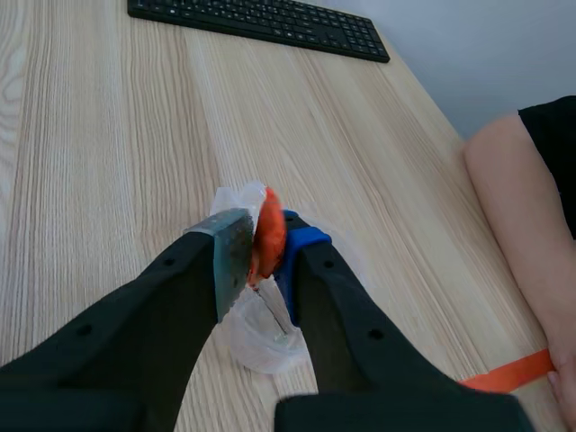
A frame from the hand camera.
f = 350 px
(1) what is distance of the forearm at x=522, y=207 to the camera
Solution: 401mm.
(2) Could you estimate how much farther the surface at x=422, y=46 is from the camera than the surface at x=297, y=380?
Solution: 438mm.
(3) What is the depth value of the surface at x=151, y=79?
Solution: 392mm.
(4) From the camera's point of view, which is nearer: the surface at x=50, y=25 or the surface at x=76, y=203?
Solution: The surface at x=76, y=203.
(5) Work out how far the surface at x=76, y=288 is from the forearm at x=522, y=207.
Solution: 448mm.
